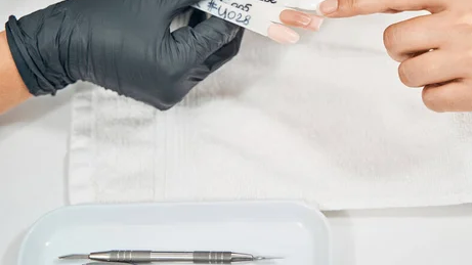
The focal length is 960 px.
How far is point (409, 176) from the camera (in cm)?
64.5
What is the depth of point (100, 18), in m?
0.63
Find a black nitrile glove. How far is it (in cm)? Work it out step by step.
Location: (127, 38)
Edges: (12, 54), (242, 30)
Size in pixels = √((242 - 12)² + (54 - 30)²) = 231 px
Real size ≈ 15.2 cm
Distance from the camera = focal length · real size / size in pixels = 960 · 15.2 / 231 = 63.2 cm
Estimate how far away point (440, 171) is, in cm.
64.2
